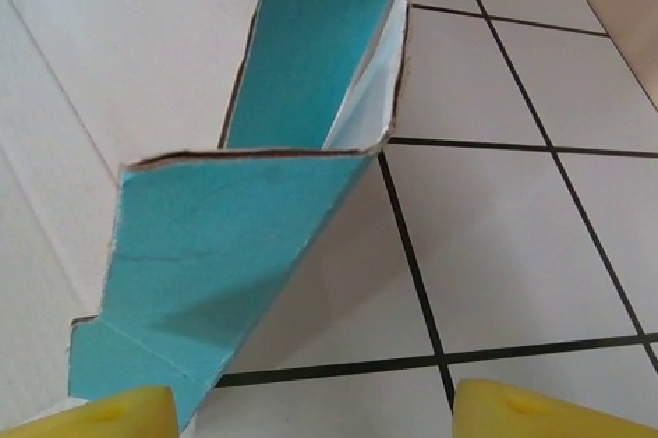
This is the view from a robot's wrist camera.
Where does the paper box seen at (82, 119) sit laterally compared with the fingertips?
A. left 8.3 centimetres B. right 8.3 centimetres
A. left 8.3 centimetres
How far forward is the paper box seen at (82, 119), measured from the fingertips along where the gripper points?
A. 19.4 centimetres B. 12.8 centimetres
B. 12.8 centimetres
